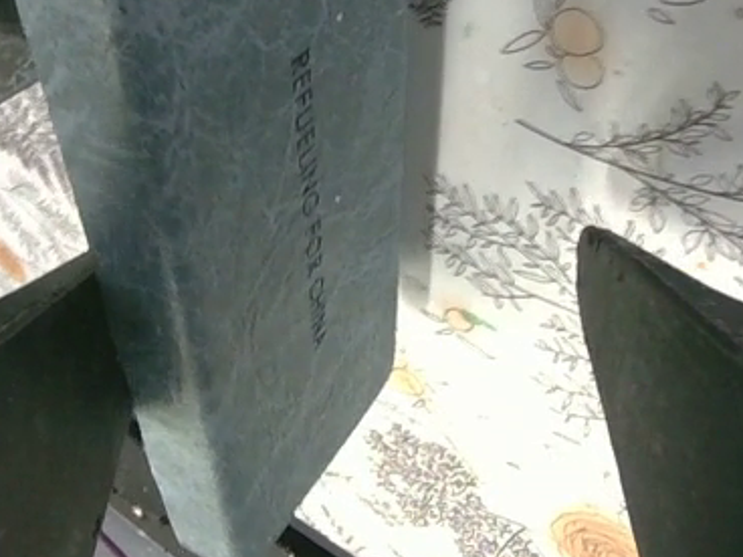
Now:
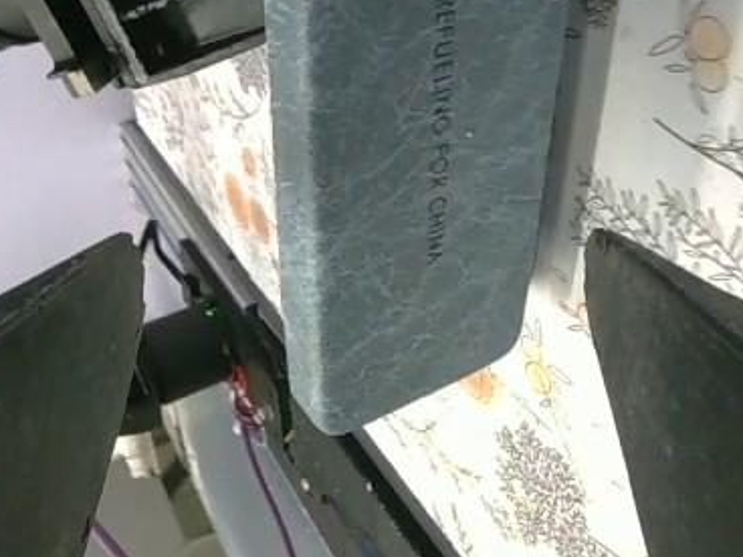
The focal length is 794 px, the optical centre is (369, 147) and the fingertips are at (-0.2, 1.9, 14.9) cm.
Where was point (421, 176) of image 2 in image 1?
[298, 269]
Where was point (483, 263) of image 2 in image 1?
[360, 316]
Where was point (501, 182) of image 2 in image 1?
[369, 229]
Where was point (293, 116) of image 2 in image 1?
[149, 275]
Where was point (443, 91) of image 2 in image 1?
[308, 166]
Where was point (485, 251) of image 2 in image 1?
[361, 303]
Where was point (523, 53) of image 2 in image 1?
[376, 84]
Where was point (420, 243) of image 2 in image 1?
[305, 335]
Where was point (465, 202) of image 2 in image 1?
[340, 269]
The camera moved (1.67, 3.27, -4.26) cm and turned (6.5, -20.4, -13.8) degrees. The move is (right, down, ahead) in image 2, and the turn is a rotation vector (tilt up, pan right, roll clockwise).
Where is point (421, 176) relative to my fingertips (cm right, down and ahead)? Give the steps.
Match in image 1: (298, 269)
Lens distortion: small
With the camera's turn undone = (298, 269) rotated by (-6.5, 20.4, 13.8) degrees = (545, 381)
Parallax in y = 381 - 176 = 205 px
Pixels from centre = 381 - 147 = 234 px
Depth = (focal length * move down - pixels from centre * move ahead) / parallax = (794 * 3.27 - 234 * (-4.26)) / 205 = (2596.38 - (-996.84)) / 205 = 3593.22 / 205 = 17.5 cm
Right of the camera = (x - centre x) * depth / focal length = (421 - 369) * 17.5 / 794 = 1.1 cm
Down from the camera = (y - centre y) * depth / focal length = (176 - 147) * 17.5 / 794 = 0.6 cm
Offset = (right, down, depth) - fingertips = (1.1, 0.6, 17.5) - (-0.2, 1.9, 14.9) = (1.3, -1.3, 2.6) cm
If I closed now, would that point be between the fingertips? no
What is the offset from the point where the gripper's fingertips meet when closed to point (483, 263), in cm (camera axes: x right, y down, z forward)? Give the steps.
Match in image 1: (360, 316)
Lens distortion: small
With the camera's turn undone = (360, 316) rotated by (-6.5, 20.4, 13.8) degrees = (599, 453)
Parallax in y = 453 - 263 = 190 px
Pixels from centre = 453 - 147 = 306 px
Depth = (focal length * move down - pixels from centre * move ahead) / parallax = (794 * 3.27 - 306 * (-4.26)) / 190 = (2596.38 - (-1303.56)) / 190 = 3899.94 / 190 = 20.5 cm
Right of the camera = (x - centre x) * depth / focal length = (483 - 369) * 20.5 / 794 = 2.9 cm
Down from the camera = (y - centre y) * depth / focal length = (263 - 147) * 20.5 / 794 = 3.0 cm
Offset = (right, down, depth) - fingertips = (2.9, 3.0, 20.5) - (-0.2, 1.9, 14.9) = (3.1, 1.1, 5.6) cm
If I closed now, would that point be between the fingertips? no
